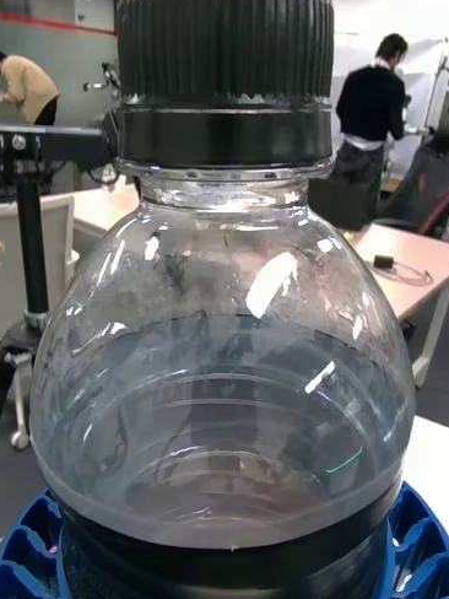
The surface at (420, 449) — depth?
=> About 2.5 feet from the camera.
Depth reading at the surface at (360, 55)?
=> The surface at (360, 55) sits about 18.0 feet away.
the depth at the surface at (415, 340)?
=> The depth is 9.6 feet.
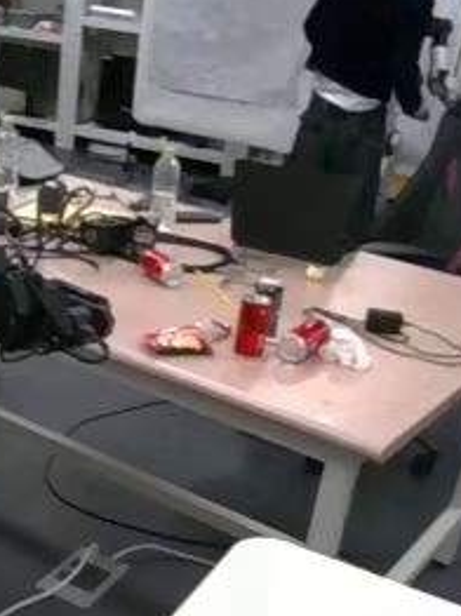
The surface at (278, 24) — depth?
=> About 20.1 feet from the camera.
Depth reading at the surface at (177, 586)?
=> The surface at (177, 586) sits about 7.1 feet away.
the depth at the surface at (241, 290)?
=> The depth is 6.6 feet.
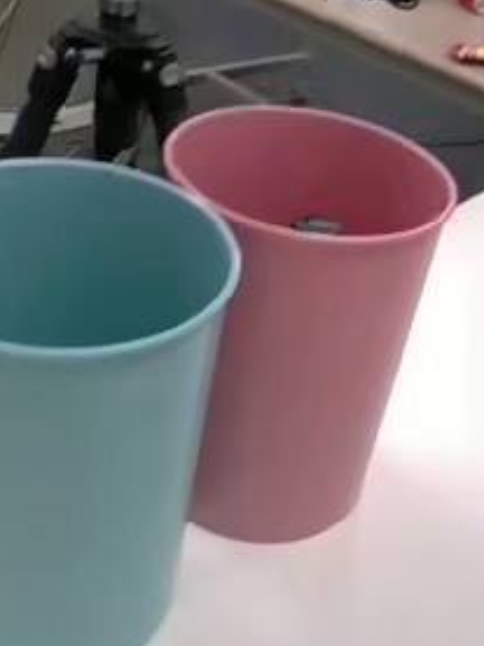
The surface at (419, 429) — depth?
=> About 2.3 feet from the camera.
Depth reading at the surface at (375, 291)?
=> The surface at (375, 291) sits about 1.5 feet away.
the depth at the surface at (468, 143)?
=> The depth is 11.0 feet.
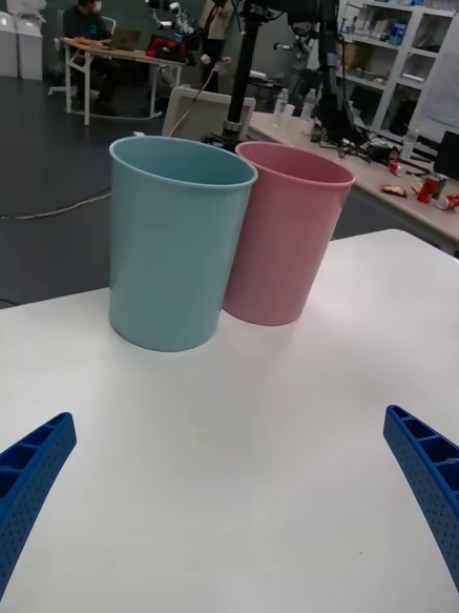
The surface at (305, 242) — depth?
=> About 1.7 feet from the camera.
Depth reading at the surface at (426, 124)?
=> The surface at (426, 124) sits about 19.4 feet away.
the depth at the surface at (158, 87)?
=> The depth is 18.2 feet.
